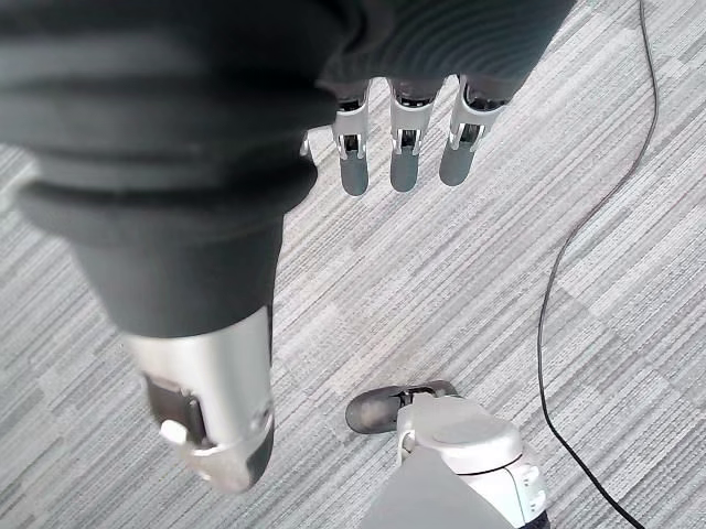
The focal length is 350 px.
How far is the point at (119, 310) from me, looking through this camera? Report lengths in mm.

Around 67 millimeters.

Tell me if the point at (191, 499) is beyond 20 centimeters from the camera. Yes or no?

Yes.

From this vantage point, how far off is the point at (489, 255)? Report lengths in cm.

Around 59.0 centimeters.

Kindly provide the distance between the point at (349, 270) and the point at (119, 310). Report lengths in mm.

Around 550 millimeters.

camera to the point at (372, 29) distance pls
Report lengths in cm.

Around 6.2 centimeters.

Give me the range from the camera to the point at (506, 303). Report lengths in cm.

Around 57.3 centimeters.

